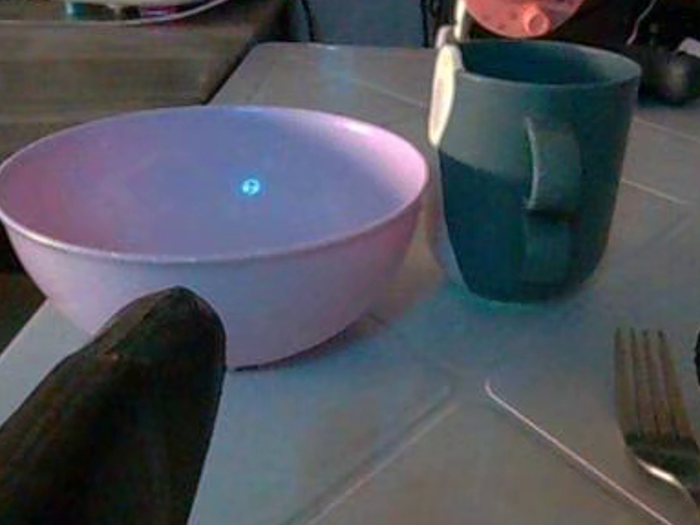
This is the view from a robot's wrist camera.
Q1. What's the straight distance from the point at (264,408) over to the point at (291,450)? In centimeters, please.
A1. Approximately 2.1 centimeters

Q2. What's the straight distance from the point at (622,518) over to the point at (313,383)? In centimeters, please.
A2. Approximately 10.5 centimeters

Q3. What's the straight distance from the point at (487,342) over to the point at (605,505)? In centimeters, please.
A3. Approximately 8.2 centimeters

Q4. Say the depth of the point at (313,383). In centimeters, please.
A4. Approximately 24.6 centimeters

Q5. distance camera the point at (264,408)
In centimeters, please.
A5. Approximately 23.3 centimeters

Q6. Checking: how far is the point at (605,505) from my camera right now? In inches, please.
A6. Approximately 7.8 inches

